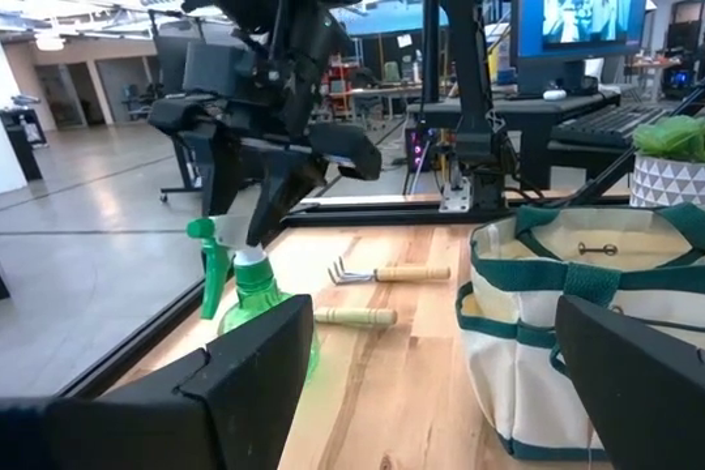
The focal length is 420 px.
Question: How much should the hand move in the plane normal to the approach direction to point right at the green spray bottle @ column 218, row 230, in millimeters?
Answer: left: 142 and down: 44

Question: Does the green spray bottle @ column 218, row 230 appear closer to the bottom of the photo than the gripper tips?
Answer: no

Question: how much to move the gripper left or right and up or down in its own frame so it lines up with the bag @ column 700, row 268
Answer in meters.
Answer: right: 0.143 and down: 0.032

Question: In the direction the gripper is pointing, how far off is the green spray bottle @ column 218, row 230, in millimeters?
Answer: 195

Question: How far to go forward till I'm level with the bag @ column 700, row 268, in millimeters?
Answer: 99

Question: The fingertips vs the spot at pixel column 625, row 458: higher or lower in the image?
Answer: higher

